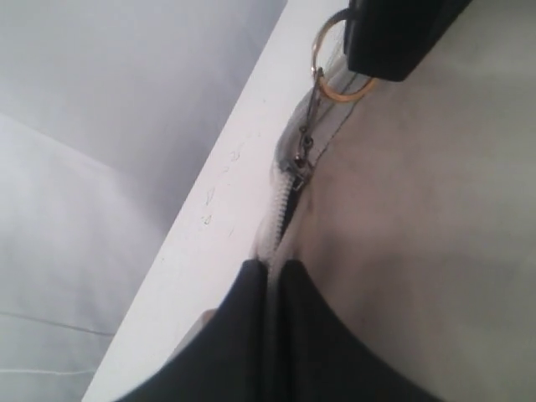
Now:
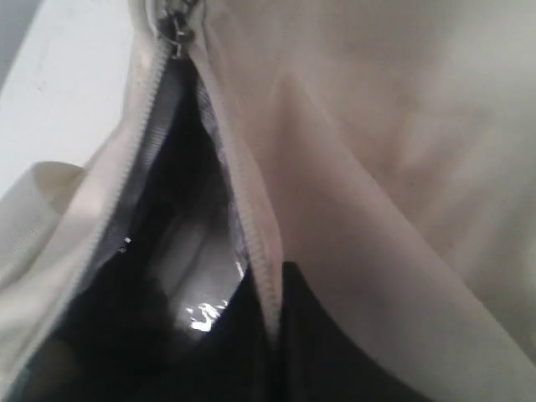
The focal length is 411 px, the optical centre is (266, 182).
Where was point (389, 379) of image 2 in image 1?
on the gripper
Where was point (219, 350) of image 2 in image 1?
on the gripper
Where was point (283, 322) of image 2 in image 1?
on the gripper
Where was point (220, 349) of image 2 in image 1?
on the gripper
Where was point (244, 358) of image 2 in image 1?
on the gripper
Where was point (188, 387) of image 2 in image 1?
on the gripper
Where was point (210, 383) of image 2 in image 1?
on the gripper
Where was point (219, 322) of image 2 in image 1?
on the gripper
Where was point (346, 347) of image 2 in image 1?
on the gripper
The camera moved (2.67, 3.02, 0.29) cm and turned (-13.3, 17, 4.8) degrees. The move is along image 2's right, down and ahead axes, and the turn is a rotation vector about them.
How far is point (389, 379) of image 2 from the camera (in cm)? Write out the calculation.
In image 1: it moves with the camera, so can't triangulate
Estimated depth ≈ 6.5 cm
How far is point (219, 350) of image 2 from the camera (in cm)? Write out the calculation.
In image 1: it moves with the camera, so can't triangulate
Estimated depth ≈ 7.4 cm
